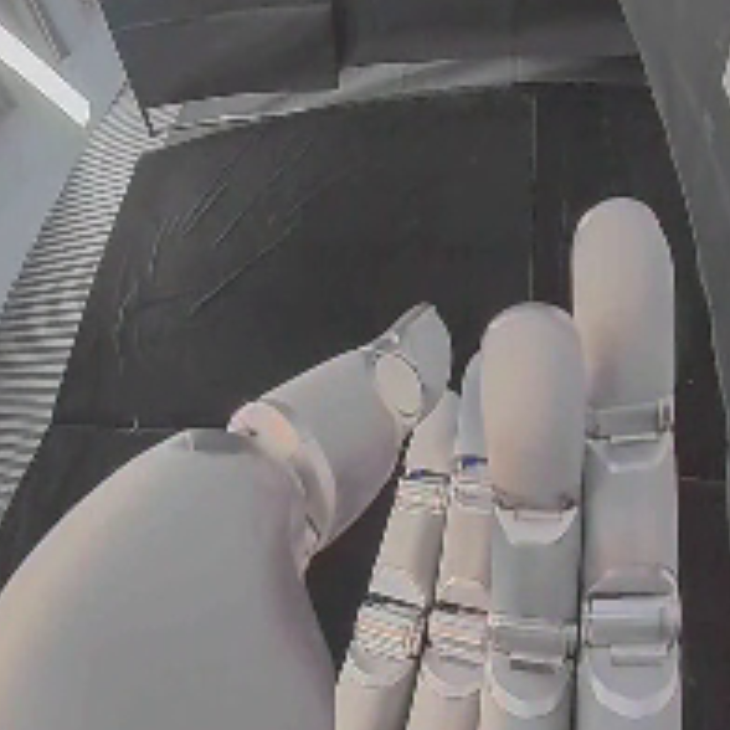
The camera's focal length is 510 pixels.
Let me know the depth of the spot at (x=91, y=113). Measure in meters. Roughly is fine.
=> roughly 1.8 m
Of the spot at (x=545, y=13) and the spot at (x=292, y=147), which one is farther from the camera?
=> the spot at (x=292, y=147)
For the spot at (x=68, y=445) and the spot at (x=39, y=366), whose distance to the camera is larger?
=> the spot at (x=39, y=366)
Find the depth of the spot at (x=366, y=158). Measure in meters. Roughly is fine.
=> roughly 1.2 m
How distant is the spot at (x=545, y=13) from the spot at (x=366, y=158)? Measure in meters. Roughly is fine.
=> roughly 0.5 m
